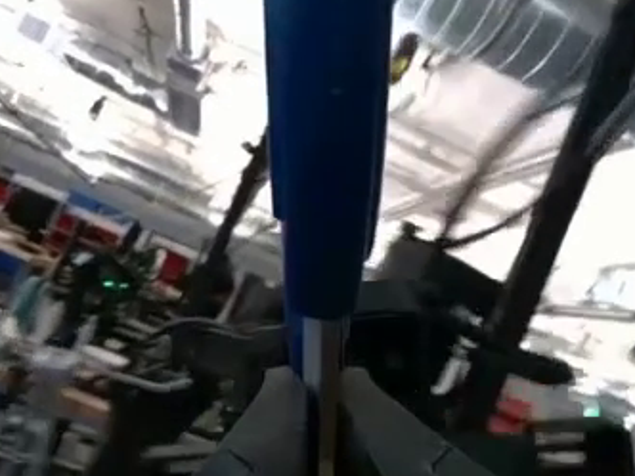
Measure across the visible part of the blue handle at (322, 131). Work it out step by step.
True span ~ 1.3 cm
Endpoints: (271, 134), (384, 129)
Span in the image = sqrt((384 - 271)**2 + (134 - 129)**2) = 113 px
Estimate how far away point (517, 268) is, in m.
0.701
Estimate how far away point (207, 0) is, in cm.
356.2
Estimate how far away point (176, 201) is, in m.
5.130
